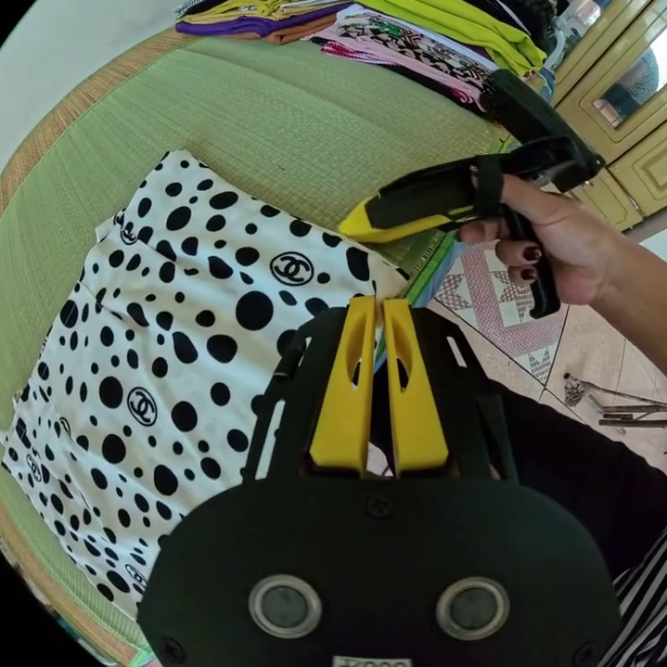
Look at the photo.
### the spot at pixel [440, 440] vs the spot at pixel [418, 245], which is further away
the spot at pixel [418, 245]

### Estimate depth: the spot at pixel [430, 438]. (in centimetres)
6.5 cm

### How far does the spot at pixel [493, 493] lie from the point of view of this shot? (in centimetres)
4.6 cm

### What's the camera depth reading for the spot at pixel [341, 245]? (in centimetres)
24.6 cm

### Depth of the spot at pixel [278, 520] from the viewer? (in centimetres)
5.0 cm

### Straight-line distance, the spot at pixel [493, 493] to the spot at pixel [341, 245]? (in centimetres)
23.7 cm

